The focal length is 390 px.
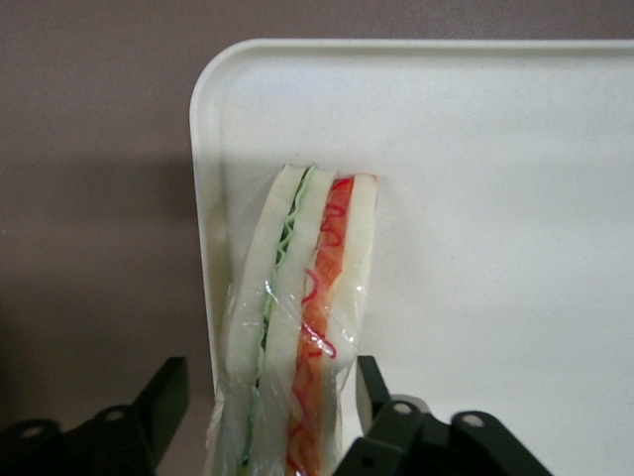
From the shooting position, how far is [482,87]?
0.176 meters

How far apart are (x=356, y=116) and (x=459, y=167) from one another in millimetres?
56

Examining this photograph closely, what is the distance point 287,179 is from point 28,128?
5.20 inches

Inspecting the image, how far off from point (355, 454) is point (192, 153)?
156 mm

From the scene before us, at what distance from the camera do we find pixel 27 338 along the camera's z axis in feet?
0.732

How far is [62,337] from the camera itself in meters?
0.222

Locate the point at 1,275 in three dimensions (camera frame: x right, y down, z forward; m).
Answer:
(-0.176, 0.018, 0.212)

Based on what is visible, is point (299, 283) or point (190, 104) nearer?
point (299, 283)

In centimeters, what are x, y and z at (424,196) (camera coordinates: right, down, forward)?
(5.2, -2.3, 19.1)

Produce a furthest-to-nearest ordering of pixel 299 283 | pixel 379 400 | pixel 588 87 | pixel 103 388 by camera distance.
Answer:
pixel 103 388 > pixel 588 87 > pixel 299 283 > pixel 379 400

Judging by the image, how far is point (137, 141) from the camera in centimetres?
18.9

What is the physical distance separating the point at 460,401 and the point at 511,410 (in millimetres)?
31

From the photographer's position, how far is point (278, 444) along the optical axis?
0.135 meters

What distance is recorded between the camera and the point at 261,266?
15.6 cm

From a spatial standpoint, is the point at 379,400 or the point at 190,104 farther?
the point at 190,104

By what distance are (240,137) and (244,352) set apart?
0.102 meters

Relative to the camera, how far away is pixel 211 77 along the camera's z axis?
0.580 feet

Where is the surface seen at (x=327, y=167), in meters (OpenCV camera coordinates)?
(0.004, -0.037, 0.188)

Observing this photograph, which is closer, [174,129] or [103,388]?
[174,129]

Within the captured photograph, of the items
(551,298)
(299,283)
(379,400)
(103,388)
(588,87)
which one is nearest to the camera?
(379,400)

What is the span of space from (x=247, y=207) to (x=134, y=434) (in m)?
0.118

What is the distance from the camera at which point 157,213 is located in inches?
7.86

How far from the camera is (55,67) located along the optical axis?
0.593 feet
